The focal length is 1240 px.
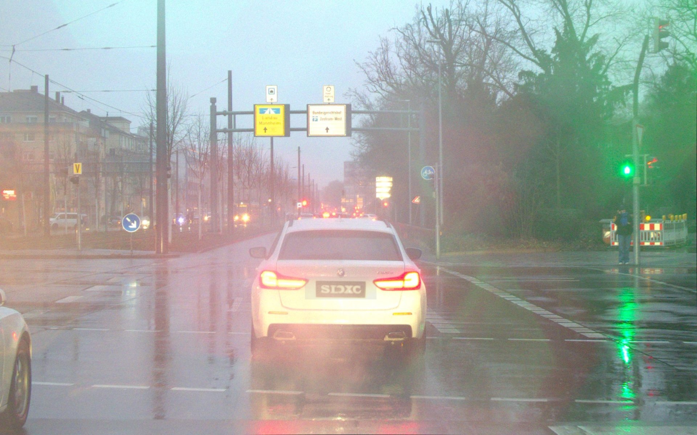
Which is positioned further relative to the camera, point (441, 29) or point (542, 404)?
point (441, 29)

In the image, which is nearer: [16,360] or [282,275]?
[16,360]

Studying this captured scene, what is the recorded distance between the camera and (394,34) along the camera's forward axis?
213 feet

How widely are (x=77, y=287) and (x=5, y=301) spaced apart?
3337 cm

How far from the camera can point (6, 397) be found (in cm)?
806

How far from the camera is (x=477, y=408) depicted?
11908mm

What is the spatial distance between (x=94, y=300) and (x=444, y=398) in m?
34.5

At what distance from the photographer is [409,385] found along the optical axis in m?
12.0

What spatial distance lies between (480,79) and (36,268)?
24.6m

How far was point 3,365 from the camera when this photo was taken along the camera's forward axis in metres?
7.95

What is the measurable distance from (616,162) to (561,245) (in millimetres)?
12668

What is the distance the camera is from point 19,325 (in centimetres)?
846

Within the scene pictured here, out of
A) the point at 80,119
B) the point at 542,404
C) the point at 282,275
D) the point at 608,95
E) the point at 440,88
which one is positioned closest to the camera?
the point at 542,404

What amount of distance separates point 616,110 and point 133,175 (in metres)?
28.2

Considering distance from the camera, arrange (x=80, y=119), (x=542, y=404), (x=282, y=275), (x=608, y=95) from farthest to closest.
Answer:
(x=608, y=95) → (x=80, y=119) → (x=282, y=275) → (x=542, y=404)

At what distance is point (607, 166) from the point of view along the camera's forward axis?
193 ft

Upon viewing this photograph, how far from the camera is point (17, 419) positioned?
854cm

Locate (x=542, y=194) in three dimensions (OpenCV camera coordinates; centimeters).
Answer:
(878, -85, 5547)

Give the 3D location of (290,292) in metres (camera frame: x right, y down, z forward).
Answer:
(-0.54, 0.77, 12.06)

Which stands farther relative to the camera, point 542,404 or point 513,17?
point 513,17

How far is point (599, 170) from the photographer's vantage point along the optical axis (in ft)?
194

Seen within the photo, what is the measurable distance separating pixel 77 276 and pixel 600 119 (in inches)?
1114

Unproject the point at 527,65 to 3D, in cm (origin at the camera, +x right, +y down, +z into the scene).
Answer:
(994, -809, 6826)
